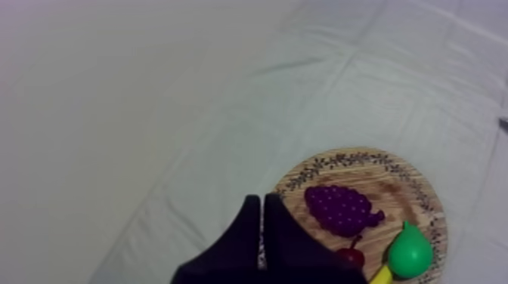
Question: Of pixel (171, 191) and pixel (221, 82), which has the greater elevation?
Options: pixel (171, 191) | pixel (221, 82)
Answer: pixel (221, 82)

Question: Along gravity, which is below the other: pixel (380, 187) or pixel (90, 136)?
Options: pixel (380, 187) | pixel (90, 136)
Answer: pixel (380, 187)

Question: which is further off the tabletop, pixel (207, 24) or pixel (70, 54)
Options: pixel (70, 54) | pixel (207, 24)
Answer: pixel (70, 54)

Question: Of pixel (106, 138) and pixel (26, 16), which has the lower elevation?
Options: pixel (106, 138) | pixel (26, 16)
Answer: pixel (106, 138)

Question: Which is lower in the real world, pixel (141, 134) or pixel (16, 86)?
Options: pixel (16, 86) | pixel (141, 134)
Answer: pixel (141, 134)

